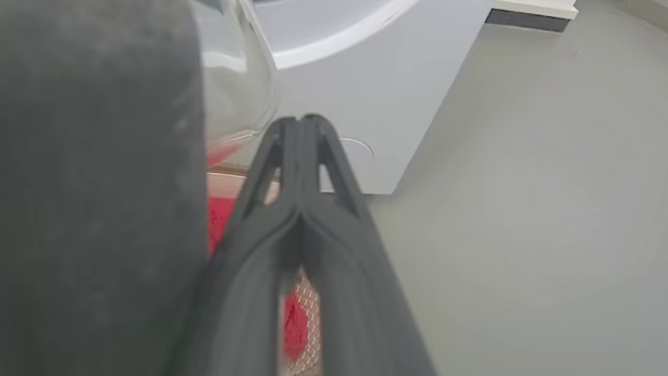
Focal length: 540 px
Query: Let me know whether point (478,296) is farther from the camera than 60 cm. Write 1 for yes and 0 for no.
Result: 1
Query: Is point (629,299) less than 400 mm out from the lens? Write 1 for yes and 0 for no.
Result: 0
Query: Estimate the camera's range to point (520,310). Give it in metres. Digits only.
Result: 0.769
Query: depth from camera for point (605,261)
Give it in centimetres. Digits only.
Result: 86.9
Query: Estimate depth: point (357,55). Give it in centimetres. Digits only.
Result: 58.1
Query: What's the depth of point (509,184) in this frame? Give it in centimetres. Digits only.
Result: 93.0
